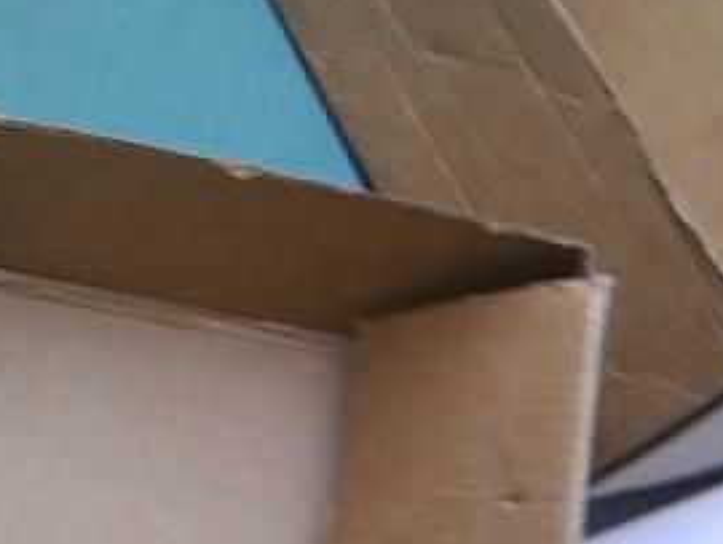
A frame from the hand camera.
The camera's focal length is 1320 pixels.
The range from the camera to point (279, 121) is 18.6 in.
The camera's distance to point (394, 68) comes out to 18.4 in.
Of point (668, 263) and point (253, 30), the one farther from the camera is point (253, 30).
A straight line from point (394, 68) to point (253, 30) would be 2.2 in long.
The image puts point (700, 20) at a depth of 20.4 in.
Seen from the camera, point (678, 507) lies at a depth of 19.4 in.
